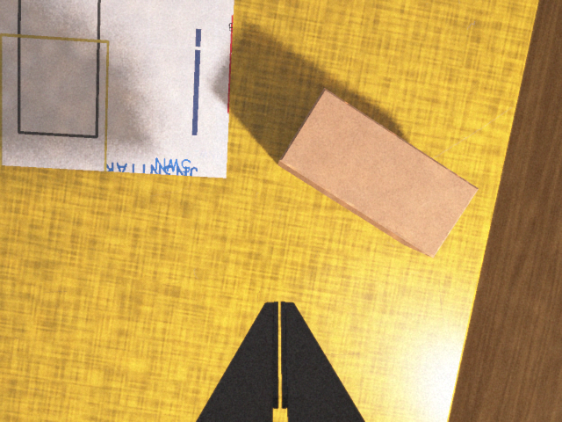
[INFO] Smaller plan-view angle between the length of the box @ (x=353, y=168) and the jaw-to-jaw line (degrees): 32
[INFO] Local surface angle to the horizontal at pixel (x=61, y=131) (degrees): 0
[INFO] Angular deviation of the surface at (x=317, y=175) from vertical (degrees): 89
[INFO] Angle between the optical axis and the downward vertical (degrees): 4
